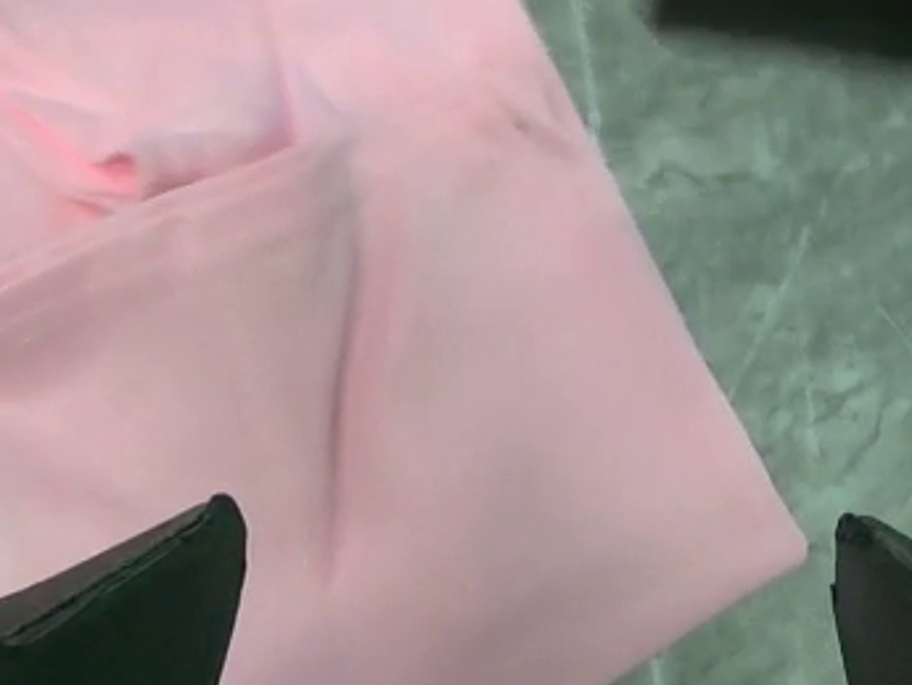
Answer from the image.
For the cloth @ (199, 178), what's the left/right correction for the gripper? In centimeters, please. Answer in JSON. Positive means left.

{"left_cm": 11.0}

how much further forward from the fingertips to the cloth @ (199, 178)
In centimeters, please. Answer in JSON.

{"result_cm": 16.9}

